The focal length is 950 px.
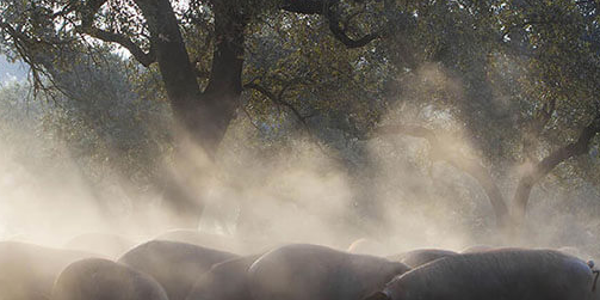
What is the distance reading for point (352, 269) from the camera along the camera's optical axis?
12.8 metres

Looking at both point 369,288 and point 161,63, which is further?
point 161,63

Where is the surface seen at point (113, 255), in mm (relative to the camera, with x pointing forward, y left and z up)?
(18291, 3607, -2034)

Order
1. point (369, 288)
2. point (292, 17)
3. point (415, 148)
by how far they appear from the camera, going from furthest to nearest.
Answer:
point (415, 148)
point (292, 17)
point (369, 288)

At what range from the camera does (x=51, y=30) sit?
15.3 meters

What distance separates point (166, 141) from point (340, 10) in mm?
12750

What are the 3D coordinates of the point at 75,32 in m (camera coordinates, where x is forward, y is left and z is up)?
(15.49, 3.70, 1.93)

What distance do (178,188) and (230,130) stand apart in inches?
425

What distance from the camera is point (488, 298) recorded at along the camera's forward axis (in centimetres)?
1190

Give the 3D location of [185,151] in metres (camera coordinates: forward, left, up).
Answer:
(20.85, 2.53, -0.03)

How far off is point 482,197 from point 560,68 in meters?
39.1

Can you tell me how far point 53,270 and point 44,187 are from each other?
124ft

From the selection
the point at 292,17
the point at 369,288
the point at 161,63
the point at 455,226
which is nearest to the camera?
the point at 369,288

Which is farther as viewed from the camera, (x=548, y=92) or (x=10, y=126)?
(x=10, y=126)

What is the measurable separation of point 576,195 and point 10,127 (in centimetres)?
3418

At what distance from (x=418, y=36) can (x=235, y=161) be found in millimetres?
21220

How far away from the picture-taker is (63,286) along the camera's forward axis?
12.8 meters

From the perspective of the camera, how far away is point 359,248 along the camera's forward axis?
17982 millimetres

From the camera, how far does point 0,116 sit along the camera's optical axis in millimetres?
49165

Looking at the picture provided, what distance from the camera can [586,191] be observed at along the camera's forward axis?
195 ft

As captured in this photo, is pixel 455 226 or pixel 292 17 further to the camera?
pixel 455 226

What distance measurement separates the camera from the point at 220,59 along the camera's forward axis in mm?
20129

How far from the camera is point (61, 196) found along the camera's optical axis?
166 ft
